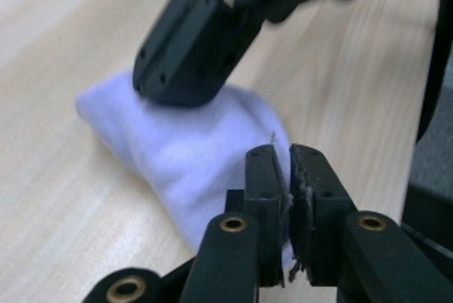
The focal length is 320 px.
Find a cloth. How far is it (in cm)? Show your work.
Pixel: (182, 145)
Edges: (140, 176), (241, 90)
Span in the image = sqrt((241 - 140)^2 + (176 - 90)^2) = 133 px
True span: about 4.6 cm
Depth = focal length * true span / span in the image = 320 * 4.6 / 133 = 11.1 cm
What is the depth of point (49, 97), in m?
0.143
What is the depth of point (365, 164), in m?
0.149
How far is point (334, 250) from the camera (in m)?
0.073
